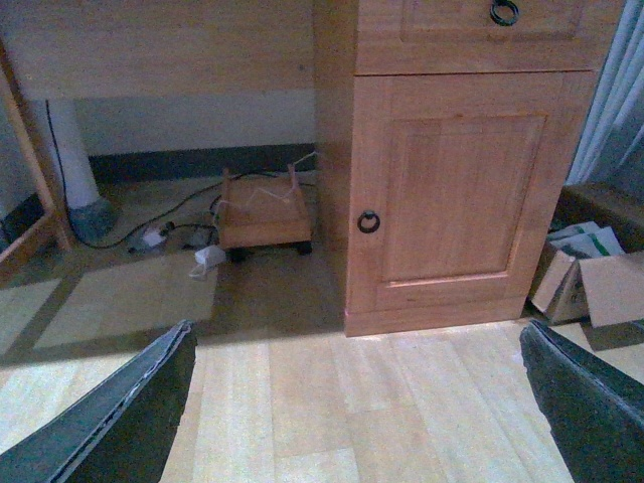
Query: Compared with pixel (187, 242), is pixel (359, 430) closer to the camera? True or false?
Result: True
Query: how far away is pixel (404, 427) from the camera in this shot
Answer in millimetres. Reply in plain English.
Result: Pixel (404, 427) appears at a camera distance of 684 mm.
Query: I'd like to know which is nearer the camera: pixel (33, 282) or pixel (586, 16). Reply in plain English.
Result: Between pixel (33, 282) and pixel (586, 16), the one more in the foreground is pixel (586, 16).
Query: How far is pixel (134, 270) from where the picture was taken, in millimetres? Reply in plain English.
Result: Relative to the camera, pixel (134, 270) sits at a depth of 1115 mm.
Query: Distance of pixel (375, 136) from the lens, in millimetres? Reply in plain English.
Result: The z-distance from the camera to pixel (375, 136) is 662 mm.
